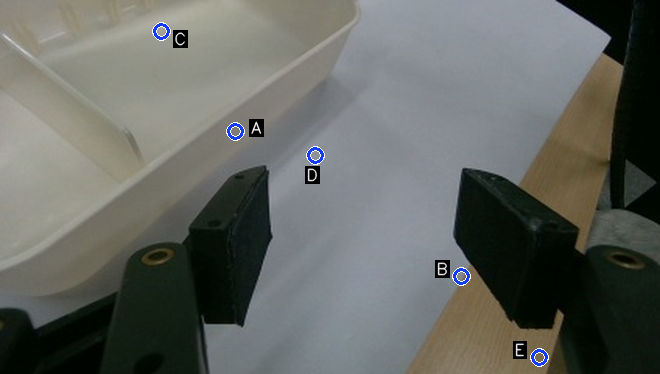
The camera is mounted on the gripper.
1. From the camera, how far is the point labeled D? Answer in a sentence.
It's roughly 8.2 inches from the lens.
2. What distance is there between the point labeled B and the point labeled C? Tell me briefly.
Best guess: 9.6 inches.
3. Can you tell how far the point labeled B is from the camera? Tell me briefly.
Roughly 7.5 inches.
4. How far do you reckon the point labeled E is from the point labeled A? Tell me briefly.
Roughly 8.4 inches.
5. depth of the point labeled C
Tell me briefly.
Looks like 8.7 inches.
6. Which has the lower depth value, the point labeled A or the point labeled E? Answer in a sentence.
The point labeled A is nearer.
